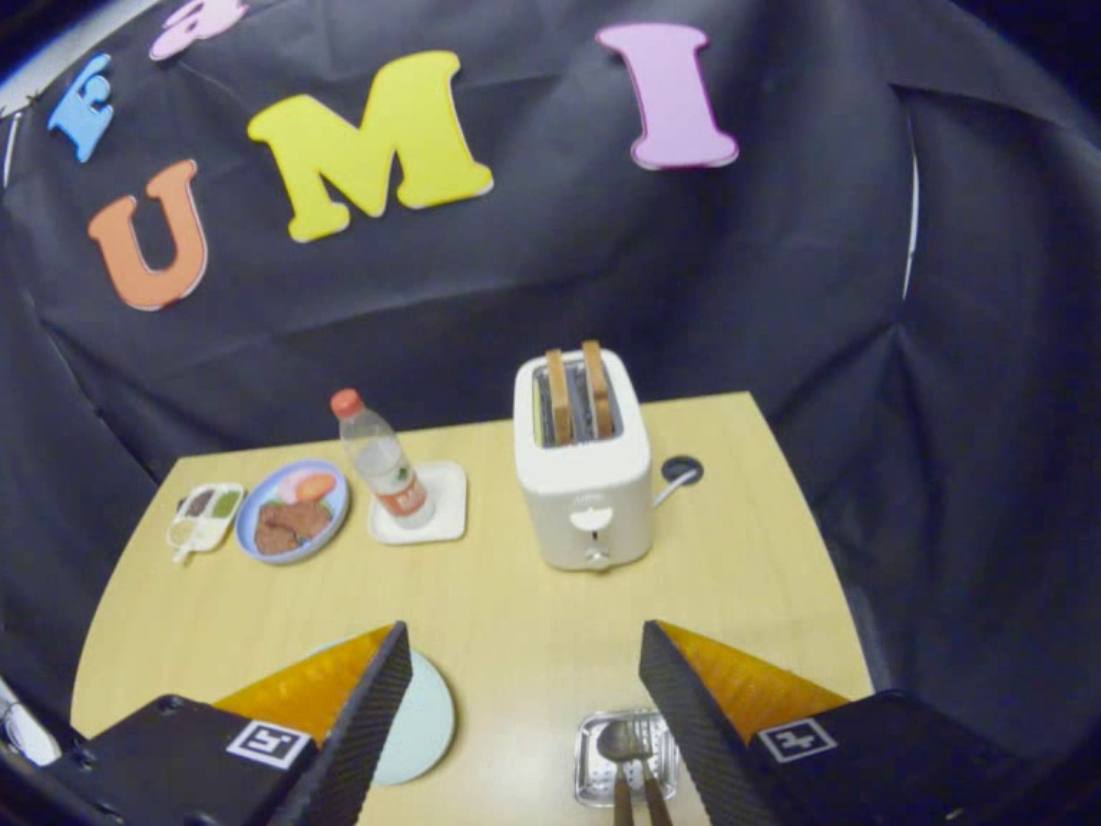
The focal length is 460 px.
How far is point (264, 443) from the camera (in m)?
0.881
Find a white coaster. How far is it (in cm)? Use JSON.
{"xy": [446, 506], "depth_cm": 60.0}
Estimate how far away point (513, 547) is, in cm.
54.0
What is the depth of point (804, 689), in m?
0.085
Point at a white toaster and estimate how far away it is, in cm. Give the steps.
Position in the image: (584, 481)
Edges: (516, 472), (649, 446)
Size in pixels = sqrt((649 - 516)**2 + (472 - 446)**2) = 136 px
Actual size ~ 12.1 cm
Distance = focal length * actual size / size in pixels = 460 * 12.1 / 136 = 40.9 cm
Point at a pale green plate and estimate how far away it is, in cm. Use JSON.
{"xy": [420, 729], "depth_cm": 35.3}
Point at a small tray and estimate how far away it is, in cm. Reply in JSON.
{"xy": [205, 514], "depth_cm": 62.7}
